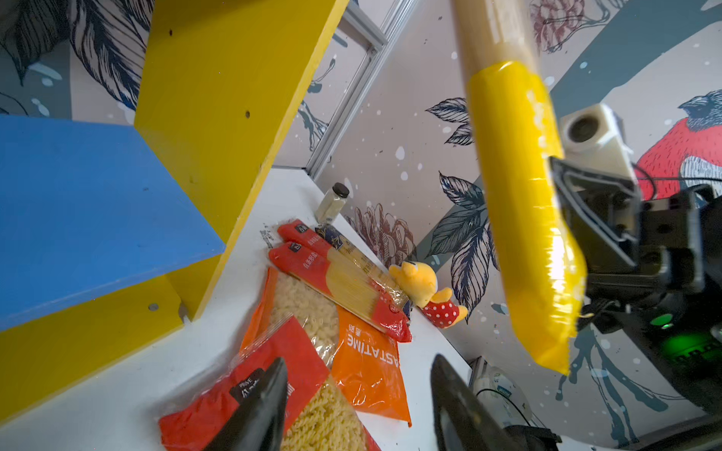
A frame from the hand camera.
### Compute the depth of the plush toy @ (x=425, y=288) in camera coordinates.
a) 1.122 m
b) 0.609 m
b

### Compute the depth of the small jar @ (x=332, y=202) in camera coordinates.
a) 1.122 m
b) 0.640 m
b

### Compute the depth of the point at (x=157, y=306) in camera coordinates.
a) 0.318 m
b) 0.160 m
a

### Compute the depth of the point at (x=598, y=307) in camera coordinates.
a) 0.423 m
b) 0.218 m
b

### Compute the depth of the point at (x=168, y=283) in camera coordinates.
a) 0.209 m
b) 0.128 m
c) 0.342 m
d) 0.078 m
c

### Compute the depth of the point at (x=423, y=236) in camera coordinates.
a) 0.334 m
b) 0.723 m
b

